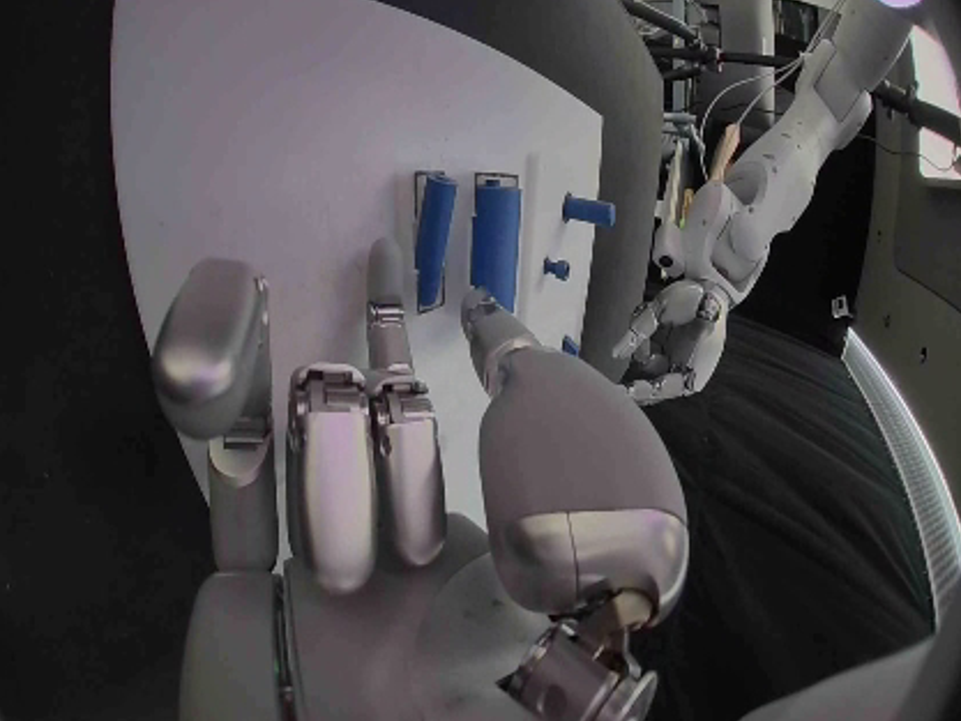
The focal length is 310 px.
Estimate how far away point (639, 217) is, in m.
0.49
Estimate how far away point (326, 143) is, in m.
0.11
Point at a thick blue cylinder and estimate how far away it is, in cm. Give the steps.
Position in the image: (496, 222)
Edge pixels: (474, 245), (518, 248)
Span in pixels = √((518 - 474)² + (248 - 245)²) = 44 px
Real span ≈ 2.4 cm
Depth = focal length · real span / span in pixels = 310 · 2.4 / 44 = 16.9 cm
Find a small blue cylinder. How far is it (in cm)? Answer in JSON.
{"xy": [436, 217], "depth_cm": 13.5}
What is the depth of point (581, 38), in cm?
23.4
